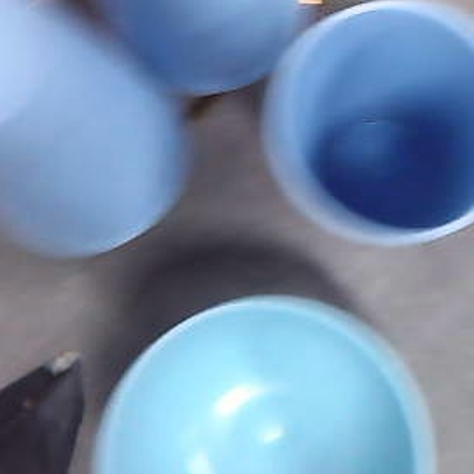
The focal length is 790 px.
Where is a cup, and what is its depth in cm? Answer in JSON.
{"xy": [266, 452], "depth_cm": 32.7}
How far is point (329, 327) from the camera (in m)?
0.315
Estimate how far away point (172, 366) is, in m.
0.306
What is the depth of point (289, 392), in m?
0.328
